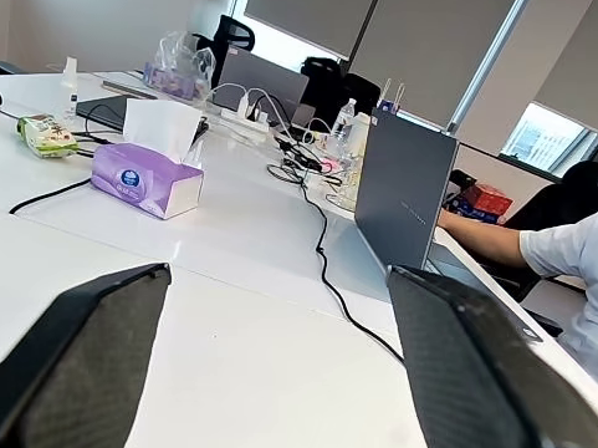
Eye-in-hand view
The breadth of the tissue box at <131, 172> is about 8.0 centimeters.
